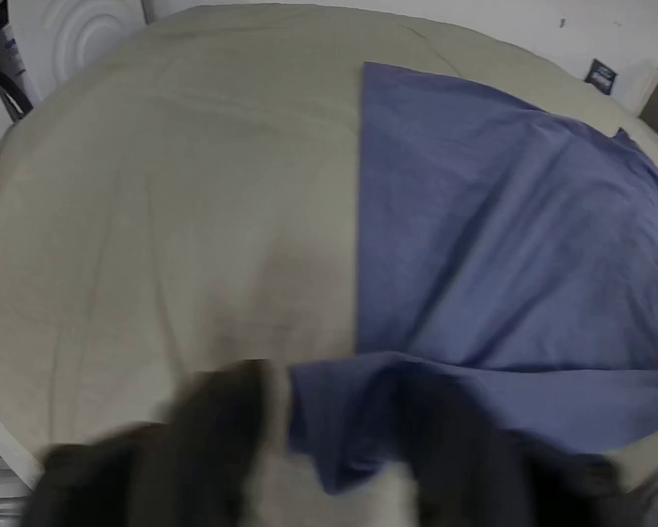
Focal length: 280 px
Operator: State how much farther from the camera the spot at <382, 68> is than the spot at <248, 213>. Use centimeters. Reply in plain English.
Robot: Compared with the spot at <248, 213>, the spot at <382, 68> is farther from the lens by 11.1 centimeters.
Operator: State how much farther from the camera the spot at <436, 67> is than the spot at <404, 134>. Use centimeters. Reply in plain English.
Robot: Compared with the spot at <404, 134>, the spot at <436, 67> is farther from the lens by 10.0 centimeters.
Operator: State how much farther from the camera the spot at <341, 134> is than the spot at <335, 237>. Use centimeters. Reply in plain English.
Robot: Compared with the spot at <335, 237>, the spot at <341, 134> is farther from the lens by 5.0 centimeters.
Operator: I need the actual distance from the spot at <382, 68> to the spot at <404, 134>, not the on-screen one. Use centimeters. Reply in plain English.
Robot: The segment joining the spot at <382, 68> and the spot at <404, 134> has a length of 14.0 centimeters.
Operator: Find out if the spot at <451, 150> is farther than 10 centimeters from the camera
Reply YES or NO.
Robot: YES.
